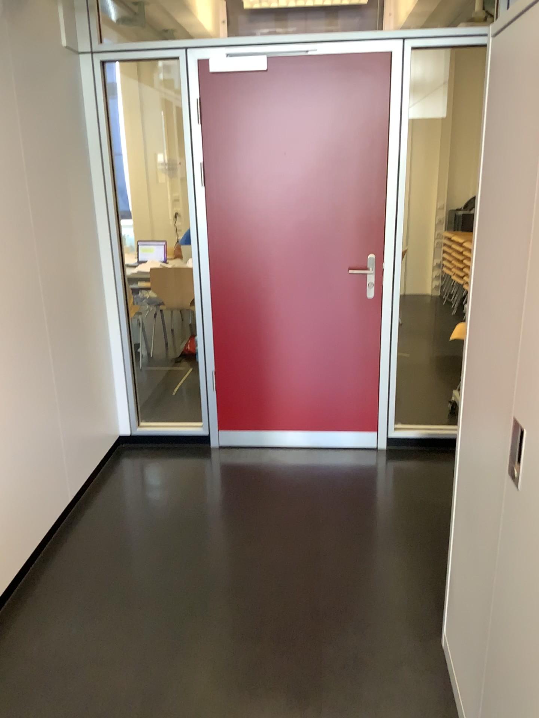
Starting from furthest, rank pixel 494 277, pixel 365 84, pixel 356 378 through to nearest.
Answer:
pixel 356 378 → pixel 365 84 → pixel 494 277

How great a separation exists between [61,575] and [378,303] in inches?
78.9

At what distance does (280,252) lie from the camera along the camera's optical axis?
318cm

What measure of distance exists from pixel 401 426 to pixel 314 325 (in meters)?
0.93

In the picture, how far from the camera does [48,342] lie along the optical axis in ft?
8.43

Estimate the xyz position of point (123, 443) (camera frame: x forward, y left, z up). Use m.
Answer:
(3.60, 0.87, -0.56)

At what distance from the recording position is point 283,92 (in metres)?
2.94

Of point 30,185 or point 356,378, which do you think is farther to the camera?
point 356,378

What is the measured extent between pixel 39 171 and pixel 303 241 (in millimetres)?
1319

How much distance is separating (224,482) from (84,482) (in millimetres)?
718

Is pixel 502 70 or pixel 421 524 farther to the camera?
pixel 421 524

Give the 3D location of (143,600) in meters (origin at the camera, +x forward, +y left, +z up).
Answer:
(2.29, 0.48, -0.95)

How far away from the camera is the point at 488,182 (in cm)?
139

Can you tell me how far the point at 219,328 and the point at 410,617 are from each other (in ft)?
5.83

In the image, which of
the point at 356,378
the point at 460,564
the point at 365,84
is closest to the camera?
the point at 460,564

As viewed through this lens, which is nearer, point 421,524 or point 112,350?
point 421,524

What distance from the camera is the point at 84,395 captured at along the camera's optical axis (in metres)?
3.02

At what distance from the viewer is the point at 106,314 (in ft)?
10.9

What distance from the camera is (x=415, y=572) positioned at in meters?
2.41

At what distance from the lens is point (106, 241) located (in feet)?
10.7

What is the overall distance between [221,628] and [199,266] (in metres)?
1.84

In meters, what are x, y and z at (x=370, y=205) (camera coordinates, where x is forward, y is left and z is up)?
(3.06, -0.52, 0.75)

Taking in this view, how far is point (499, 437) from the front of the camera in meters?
1.39
